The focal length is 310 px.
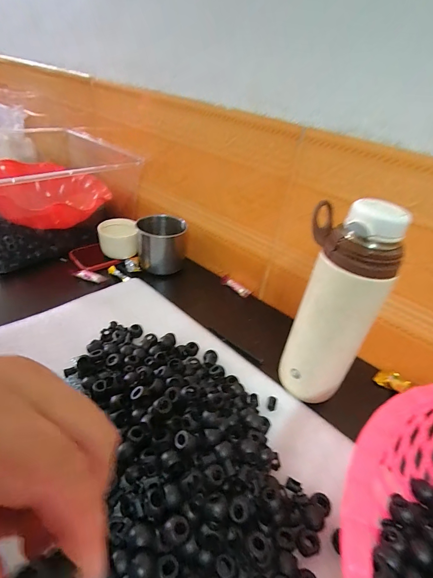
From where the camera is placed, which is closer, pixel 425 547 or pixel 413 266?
pixel 425 547

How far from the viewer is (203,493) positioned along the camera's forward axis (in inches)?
9.10

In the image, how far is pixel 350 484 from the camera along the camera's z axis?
7.03 inches

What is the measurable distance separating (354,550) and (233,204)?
41.2 centimetres

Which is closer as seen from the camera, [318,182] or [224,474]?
[224,474]

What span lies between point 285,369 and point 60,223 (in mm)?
463

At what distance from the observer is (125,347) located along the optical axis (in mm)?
357

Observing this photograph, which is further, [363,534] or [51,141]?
[51,141]

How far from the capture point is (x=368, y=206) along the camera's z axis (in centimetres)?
25.1

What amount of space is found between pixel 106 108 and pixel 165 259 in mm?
309

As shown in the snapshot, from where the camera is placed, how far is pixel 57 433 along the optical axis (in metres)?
0.11

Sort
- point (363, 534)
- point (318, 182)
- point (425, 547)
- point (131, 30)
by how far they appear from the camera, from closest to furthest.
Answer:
point (363, 534) → point (425, 547) → point (318, 182) → point (131, 30)

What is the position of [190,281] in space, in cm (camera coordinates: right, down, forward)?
(-4.4, -1.3, 53.5)

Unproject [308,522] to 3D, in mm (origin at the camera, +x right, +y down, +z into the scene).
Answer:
(73, 184, 243)

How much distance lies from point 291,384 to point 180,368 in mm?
125

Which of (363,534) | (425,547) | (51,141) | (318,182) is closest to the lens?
(363,534)

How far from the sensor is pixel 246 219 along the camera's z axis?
0.47m

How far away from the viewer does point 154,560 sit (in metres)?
0.20

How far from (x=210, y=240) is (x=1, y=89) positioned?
0.81 meters

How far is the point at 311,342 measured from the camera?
311 millimetres

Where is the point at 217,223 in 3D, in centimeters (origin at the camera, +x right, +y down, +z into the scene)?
(0.1, -10.7, 50.8)

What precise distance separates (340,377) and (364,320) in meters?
0.08

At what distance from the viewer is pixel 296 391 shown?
0.34 meters
